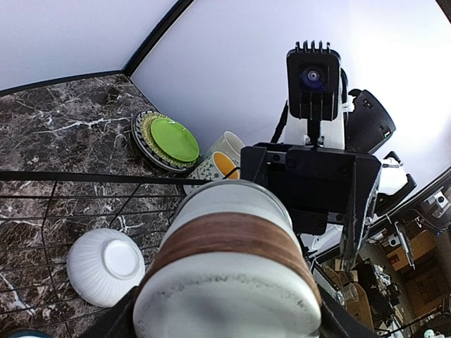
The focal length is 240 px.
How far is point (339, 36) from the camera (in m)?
0.568
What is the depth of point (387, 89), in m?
0.580
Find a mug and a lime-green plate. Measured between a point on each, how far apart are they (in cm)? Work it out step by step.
Mug: at (218, 165), depth ≈ 57.2 cm
Lime-green plate: at (171, 136), depth ≈ 62.6 cm
Offset in the image plane ≈ 14.6 cm
Depth offset = 62.6 - 57.2 = 5.4 cm
Straight-line distance = √(offset in the image plane² + depth offset²) = √(14.6² + 5.4²) = 15.6 cm
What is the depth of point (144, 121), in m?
0.582
